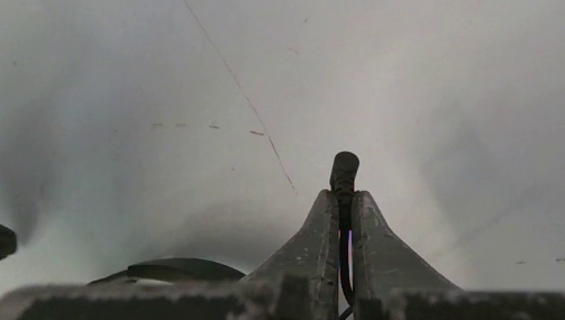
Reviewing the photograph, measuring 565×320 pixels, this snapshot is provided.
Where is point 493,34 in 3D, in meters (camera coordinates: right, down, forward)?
(0.081, -0.049, 0.176)

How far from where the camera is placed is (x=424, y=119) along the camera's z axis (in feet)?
0.601

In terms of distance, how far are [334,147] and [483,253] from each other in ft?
0.231

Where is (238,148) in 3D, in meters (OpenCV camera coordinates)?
(-0.017, -0.005, 0.206)

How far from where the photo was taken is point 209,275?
8.03 inches

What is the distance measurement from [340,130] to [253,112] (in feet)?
0.125

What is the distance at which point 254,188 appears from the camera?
0.204m

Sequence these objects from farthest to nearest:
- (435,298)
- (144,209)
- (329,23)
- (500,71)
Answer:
1. (144,209)
2. (329,23)
3. (500,71)
4. (435,298)

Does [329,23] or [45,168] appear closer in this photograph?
[329,23]

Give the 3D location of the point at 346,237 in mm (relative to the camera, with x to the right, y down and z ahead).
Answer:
(15, 17, 109)

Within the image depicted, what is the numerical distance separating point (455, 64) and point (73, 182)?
17.3 centimetres

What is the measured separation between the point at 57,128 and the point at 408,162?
158 mm

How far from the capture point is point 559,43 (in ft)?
0.552

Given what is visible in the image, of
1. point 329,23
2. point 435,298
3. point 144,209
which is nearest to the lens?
point 435,298

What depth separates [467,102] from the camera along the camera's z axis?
17.8cm

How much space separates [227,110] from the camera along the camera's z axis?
20.8 cm

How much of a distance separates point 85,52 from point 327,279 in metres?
0.187

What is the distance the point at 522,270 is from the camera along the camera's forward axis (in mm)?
171

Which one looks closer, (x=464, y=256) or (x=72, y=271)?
(x=464, y=256)

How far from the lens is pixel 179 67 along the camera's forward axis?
0.706ft

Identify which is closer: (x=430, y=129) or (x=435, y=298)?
(x=435, y=298)

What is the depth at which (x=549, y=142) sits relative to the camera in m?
0.169

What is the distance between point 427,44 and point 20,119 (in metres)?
0.186
